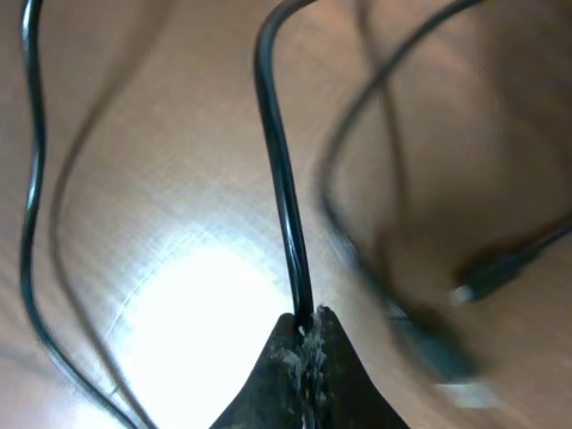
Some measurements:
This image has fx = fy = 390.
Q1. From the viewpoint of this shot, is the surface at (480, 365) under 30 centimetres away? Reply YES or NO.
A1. YES

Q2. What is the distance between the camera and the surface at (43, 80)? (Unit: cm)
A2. Roughly 16.9 centimetres

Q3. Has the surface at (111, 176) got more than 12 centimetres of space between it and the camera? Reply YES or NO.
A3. YES

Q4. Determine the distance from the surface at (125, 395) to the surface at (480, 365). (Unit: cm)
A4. Roughly 14.6 centimetres

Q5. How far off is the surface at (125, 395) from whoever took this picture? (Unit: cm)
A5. Roughly 16.6 centimetres

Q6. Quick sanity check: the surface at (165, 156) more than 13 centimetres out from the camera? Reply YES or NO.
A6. YES

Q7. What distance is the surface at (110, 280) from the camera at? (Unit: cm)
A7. Roughly 16.6 centimetres

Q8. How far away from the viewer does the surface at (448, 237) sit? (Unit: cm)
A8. Roughly 14.8 centimetres

